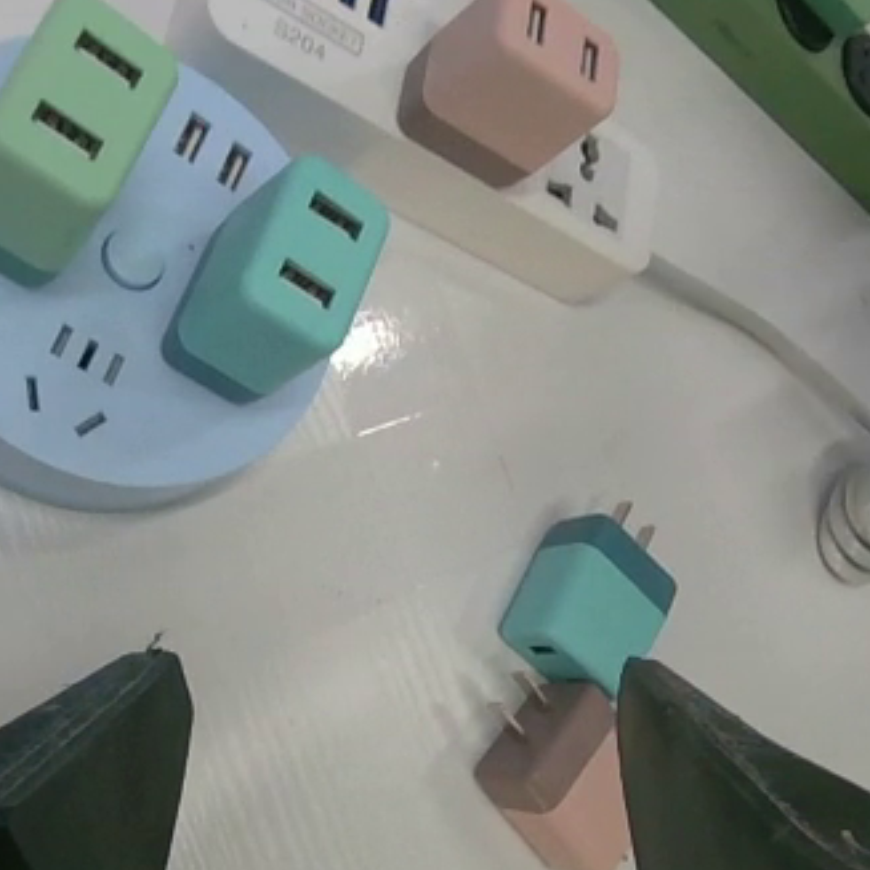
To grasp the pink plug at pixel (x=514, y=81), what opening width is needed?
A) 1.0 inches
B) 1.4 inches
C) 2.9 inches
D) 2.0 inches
D
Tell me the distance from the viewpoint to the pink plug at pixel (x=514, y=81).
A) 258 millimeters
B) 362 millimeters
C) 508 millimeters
A
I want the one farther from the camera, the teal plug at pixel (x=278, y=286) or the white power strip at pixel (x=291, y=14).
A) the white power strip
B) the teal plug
A
